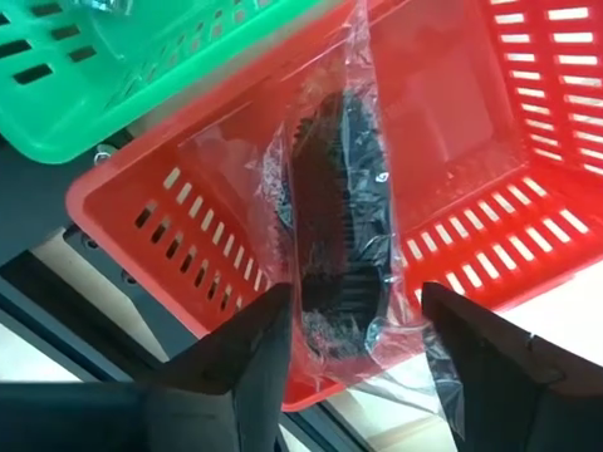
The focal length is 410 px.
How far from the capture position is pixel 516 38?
13.4cm

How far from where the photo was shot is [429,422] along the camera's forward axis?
266 mm

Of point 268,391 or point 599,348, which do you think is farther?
point 599,348

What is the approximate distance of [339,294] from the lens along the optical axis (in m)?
0.089

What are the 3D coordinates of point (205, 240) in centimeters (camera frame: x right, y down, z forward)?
(-3.7, 0.6, 15.9)

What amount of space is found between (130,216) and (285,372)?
0.070 m

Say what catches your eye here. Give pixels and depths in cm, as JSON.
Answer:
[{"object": "green tray", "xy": [73, 87], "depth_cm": 12.2}, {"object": "red tray", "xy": [550, 163], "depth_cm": 15.7}, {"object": "black comb", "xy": [342, 215], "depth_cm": 8.8}]

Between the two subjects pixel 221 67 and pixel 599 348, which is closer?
pixel 221 67

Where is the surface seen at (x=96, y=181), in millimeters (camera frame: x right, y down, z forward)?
(-53, -12, 109)

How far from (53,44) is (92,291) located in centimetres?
11.3

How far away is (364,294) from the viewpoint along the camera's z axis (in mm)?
88

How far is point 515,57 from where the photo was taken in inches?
5.53

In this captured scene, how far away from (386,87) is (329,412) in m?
0.191

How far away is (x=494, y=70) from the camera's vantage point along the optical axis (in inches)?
6.06

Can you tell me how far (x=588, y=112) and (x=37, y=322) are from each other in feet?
0.738

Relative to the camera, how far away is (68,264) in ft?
0.613

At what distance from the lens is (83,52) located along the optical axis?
0.440ft
